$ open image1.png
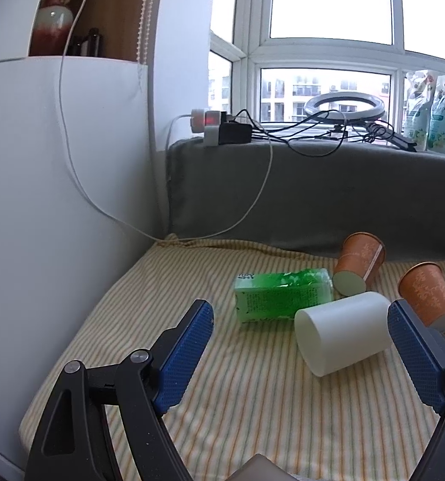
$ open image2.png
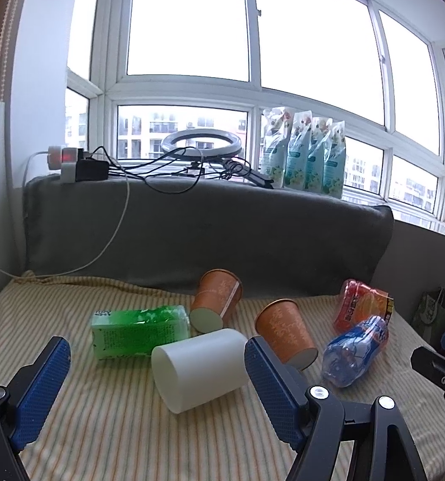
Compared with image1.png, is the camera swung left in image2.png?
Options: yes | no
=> no
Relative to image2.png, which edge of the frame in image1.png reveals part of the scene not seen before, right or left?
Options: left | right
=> left
